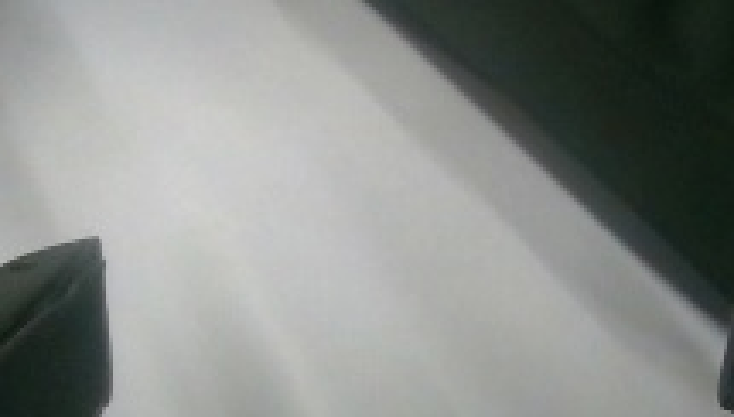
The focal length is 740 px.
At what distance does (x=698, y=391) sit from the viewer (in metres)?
0.144

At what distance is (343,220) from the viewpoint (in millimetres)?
168

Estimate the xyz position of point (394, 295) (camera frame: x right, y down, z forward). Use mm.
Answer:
(6, 18, 157)

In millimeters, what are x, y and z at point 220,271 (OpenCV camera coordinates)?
(-32, 14, 160)

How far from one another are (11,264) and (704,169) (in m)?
0.126

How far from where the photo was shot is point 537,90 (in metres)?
0.168

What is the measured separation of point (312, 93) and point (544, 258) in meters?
0.072

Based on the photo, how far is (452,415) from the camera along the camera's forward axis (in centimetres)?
14.1

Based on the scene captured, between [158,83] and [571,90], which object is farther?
[158,83]

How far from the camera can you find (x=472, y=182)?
174 millimetres

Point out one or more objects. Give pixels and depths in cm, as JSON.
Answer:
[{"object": "cloth", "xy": [728, 18], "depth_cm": 16.4}]

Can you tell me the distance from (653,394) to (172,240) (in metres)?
0.105

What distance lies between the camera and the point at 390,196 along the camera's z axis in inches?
6.75

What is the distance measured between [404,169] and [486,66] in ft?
0.101

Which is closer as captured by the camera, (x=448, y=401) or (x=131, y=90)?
(x=448, y=401)

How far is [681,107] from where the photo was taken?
0.154 meters

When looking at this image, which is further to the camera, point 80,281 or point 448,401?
point 448,401

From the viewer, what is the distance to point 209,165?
0.177m
